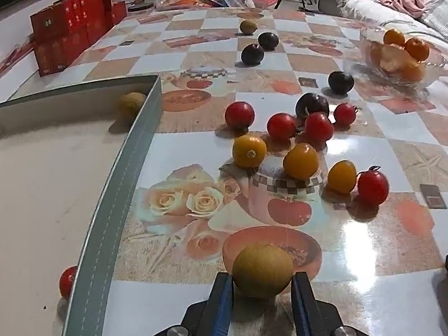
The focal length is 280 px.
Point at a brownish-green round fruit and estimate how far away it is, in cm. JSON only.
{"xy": [262, 271], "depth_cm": 11.0}
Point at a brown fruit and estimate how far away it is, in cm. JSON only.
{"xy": [132, 101], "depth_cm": 18.6}
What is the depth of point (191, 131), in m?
0.204
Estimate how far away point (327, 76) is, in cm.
29.1
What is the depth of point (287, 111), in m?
0.230
